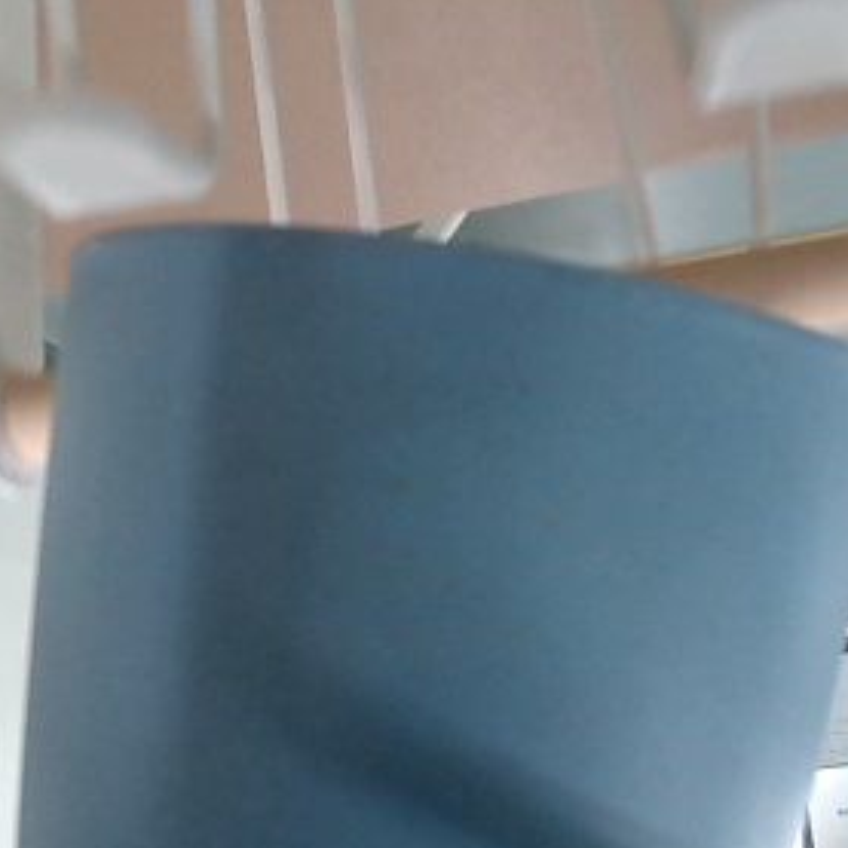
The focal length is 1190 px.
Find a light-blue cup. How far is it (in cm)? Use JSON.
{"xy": [451, 558], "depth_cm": 7.7}
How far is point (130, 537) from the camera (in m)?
0.08
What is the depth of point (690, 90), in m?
0.43
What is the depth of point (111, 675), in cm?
8.3
